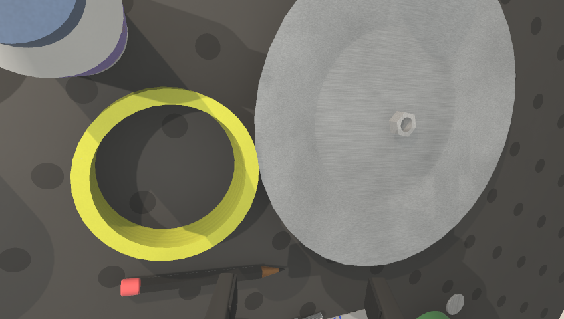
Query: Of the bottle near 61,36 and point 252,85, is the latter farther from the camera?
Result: yes
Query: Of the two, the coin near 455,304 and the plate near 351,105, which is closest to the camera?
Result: the plate
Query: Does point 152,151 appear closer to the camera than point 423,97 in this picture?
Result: yes
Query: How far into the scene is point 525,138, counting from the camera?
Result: about 0.313 m
